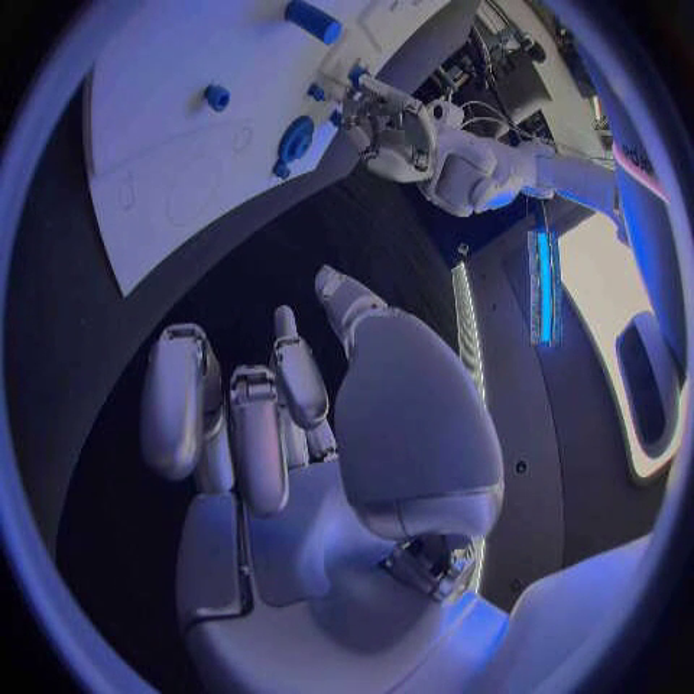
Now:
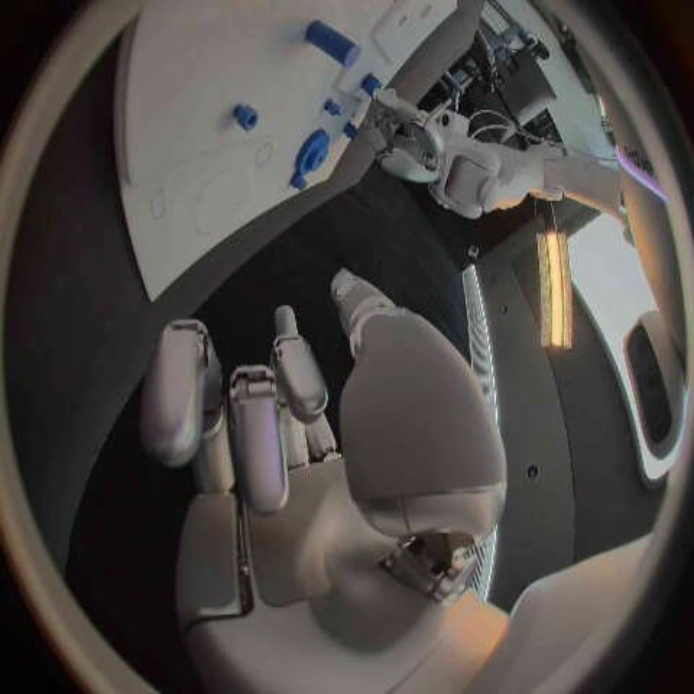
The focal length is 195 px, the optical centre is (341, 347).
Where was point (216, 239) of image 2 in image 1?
[191, 230]
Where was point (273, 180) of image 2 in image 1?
[254, 167]
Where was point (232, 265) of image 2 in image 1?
[211, 258]
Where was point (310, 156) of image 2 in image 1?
[293, 144]
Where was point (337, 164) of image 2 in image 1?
[324, 154]
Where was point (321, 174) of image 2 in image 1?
[306, 163]
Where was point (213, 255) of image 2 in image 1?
[190, 247]
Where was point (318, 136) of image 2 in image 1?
[302, 122]
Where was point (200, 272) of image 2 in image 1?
[176, 265]
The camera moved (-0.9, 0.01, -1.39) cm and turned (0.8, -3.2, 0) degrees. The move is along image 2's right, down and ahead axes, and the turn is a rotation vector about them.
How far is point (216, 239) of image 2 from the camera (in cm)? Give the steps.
In image 1: (191, 230)
Lens distortion: too large to triangulate
Estimated depth ≈ 18.5 cm
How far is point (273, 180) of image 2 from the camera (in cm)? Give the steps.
In image 1: (254, 167)
Lens distortion: too large to triangulate
Estimated depth ≈ 20.8 cm
